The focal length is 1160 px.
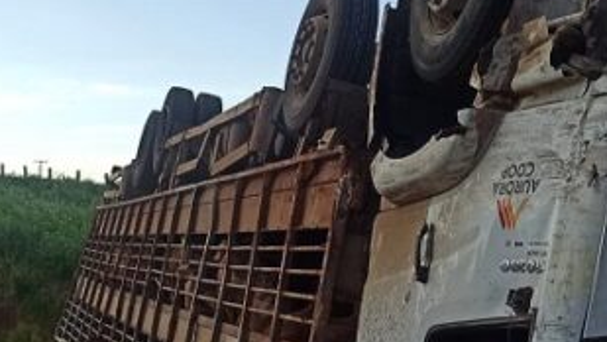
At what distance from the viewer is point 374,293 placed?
449 cm

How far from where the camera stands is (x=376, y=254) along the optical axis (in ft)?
15.0

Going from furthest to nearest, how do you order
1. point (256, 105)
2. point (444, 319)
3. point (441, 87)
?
point (256, 105), point (441, 87), point (444, 319)

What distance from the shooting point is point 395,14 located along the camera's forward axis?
4.75 metres

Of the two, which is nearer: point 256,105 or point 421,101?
point 421,101

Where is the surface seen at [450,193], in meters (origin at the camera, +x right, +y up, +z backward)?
(0.48, -0.07, -3.79)

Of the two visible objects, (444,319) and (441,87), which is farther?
(441,87)

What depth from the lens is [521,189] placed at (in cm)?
331

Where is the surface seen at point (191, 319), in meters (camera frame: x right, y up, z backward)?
(-0.70, -0.92, -7.21)

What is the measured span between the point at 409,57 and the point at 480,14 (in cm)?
70

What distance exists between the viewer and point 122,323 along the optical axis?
9.74 metres

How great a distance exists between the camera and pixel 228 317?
6460 mm

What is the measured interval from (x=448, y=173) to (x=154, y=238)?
5615 millimetres

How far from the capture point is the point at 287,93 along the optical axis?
21.6 ft

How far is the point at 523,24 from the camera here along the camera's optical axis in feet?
12.3

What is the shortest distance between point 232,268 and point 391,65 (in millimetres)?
2237

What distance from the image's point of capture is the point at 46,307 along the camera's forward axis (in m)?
16.6

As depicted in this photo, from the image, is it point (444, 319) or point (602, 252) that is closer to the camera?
point (602, 252)

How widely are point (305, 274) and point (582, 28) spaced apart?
8.15ft

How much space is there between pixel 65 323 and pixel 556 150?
1113 cm

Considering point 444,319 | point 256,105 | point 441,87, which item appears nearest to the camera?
point 444,319

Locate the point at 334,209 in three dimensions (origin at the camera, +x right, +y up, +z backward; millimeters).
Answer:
(135, -166, -5033)

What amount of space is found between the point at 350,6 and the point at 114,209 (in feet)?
21.4
